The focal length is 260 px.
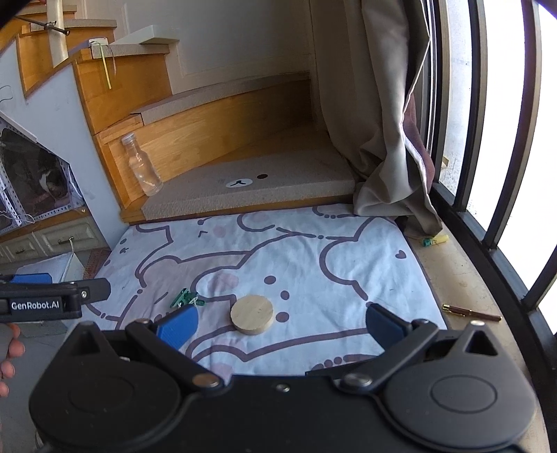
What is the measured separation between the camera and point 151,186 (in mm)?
636

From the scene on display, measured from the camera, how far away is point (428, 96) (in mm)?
495

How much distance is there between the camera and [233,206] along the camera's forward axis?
60.3 centimetres

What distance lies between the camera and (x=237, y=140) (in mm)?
815

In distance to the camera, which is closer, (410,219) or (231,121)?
(410,219)

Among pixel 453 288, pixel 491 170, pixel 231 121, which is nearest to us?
pixel 491 170

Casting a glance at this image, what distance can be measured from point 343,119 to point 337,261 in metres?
0.410

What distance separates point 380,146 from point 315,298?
388mm

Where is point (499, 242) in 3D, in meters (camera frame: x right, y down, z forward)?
(0.397, 0.000, 0.355)

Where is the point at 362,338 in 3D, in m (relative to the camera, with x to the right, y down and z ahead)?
(0.112, 0.138, 0.342)

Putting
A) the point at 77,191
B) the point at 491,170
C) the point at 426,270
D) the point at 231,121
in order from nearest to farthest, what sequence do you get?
the point at 491,170, the point at 426,270, the point at 77,191, the point at 231,121

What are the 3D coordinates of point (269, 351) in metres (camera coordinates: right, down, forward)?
(-0.020, 0.153, 0.341)

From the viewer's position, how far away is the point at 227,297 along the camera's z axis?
0.421 metres

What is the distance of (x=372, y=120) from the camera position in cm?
51.8

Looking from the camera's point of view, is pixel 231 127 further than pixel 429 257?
Yes

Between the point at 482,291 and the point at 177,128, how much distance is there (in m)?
0.866

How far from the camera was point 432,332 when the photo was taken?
0.073 metres

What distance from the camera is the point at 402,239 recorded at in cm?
51.4

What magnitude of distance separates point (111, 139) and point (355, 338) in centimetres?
69.1

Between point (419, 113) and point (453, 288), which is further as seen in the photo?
point (419, 113)

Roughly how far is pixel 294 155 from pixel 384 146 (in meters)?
0.269

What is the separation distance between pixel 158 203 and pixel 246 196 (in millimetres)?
232

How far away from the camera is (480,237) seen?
39.1cm
